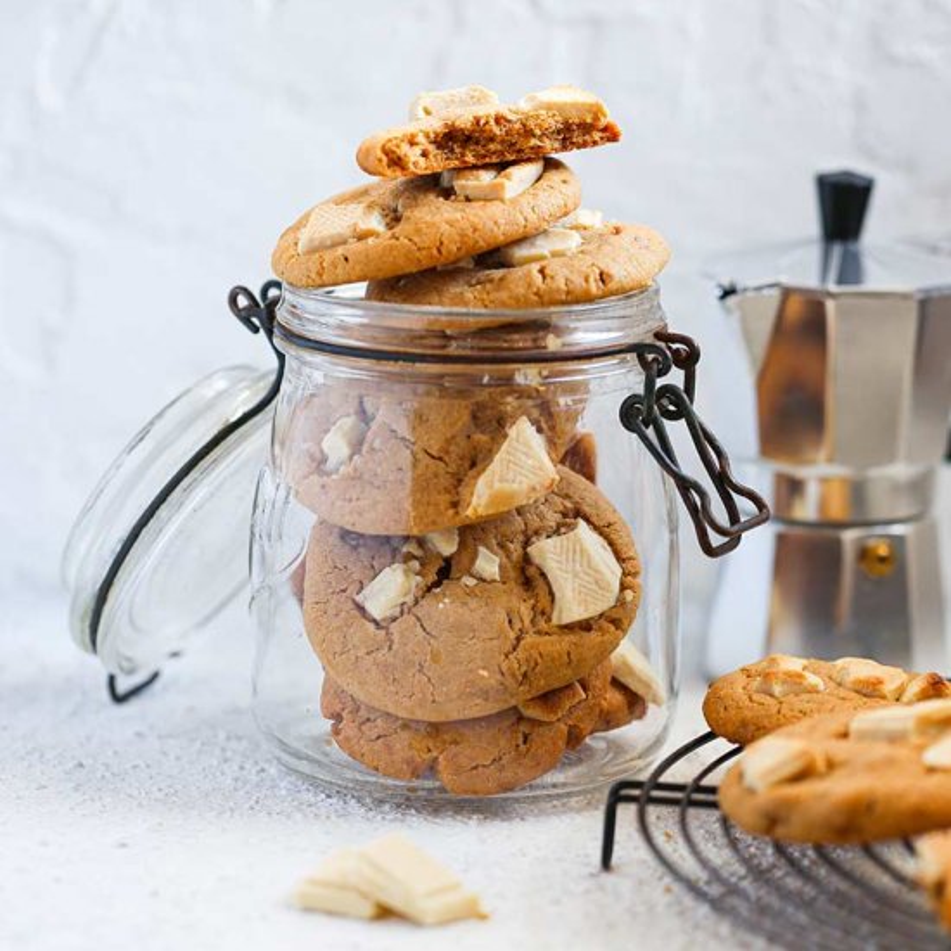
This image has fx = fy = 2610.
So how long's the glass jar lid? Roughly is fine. The physical length of the glass jar lid comes to roughly 9 cm.
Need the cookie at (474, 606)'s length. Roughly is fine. The longest visible dimension of the cookie at (474, 606) is 8 cm.
